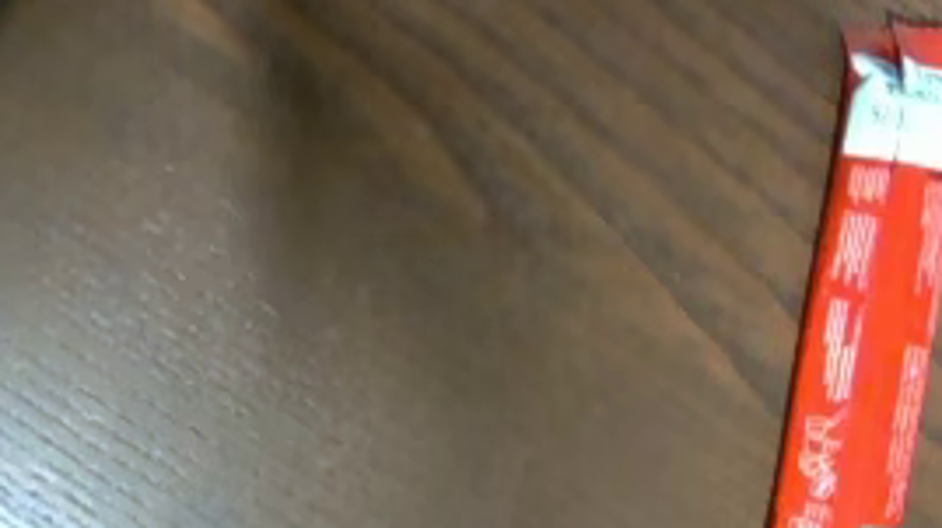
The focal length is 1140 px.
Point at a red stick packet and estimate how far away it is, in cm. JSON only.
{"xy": [912, 61], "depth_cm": 26.3}
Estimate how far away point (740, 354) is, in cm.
26.4
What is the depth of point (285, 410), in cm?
25.0
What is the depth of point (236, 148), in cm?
24.8
